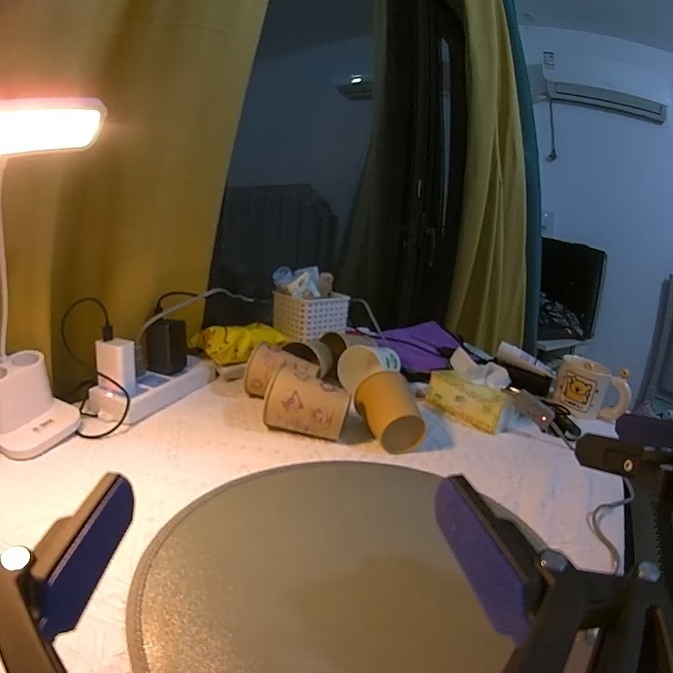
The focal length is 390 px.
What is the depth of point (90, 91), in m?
0.30
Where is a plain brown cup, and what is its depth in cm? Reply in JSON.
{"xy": [389, 405], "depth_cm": 39.1}
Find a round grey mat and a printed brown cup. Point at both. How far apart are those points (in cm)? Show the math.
Round grey mat: pixel (321, 619), depth ≈ 19.5 cm
Printed brown cup: pixel (306, 402), depth ≈ 39.6 cm
Offset in the image plane ≈ 11.7 cm
Depth offset = 39.6 - 19.5 = 20.1 cm
Total distance = sqrt(offset in the image plane^2 + depth offset^2) = sqrt(11.7^2 + 20.1^2) = 23.3 cm
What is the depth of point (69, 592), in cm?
6.7
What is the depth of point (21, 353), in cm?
36.0
